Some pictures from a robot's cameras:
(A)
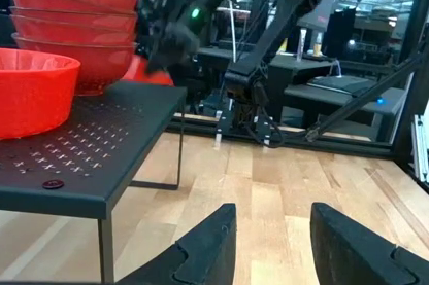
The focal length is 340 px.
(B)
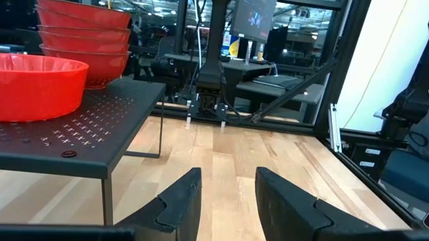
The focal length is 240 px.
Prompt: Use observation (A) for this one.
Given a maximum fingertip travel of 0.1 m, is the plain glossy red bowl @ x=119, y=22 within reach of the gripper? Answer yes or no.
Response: No.

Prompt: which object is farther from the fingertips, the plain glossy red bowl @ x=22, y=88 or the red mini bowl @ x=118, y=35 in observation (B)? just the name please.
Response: The red mini bowl.

